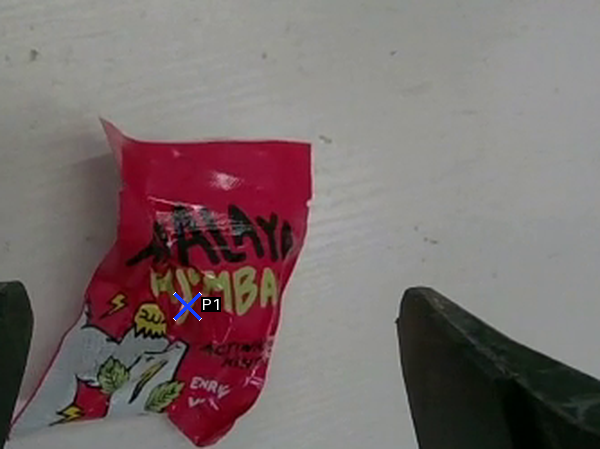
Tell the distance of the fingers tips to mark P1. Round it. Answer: Approximately 5 cm
